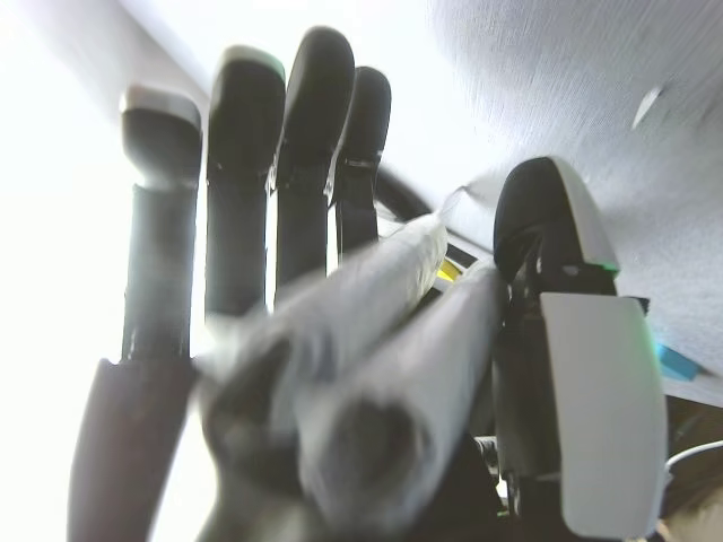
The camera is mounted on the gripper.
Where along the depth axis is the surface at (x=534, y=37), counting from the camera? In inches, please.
Close to 4.1 in.

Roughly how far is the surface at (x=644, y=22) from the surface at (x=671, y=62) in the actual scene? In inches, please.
Roughly 0.5 in.

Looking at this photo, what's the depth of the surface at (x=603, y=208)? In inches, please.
I'd say 6.5 in.

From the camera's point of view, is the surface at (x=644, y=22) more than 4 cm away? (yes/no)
yes

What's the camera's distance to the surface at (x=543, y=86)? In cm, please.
Its depth is about 11.9 cm.

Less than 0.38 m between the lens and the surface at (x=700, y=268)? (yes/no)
yes

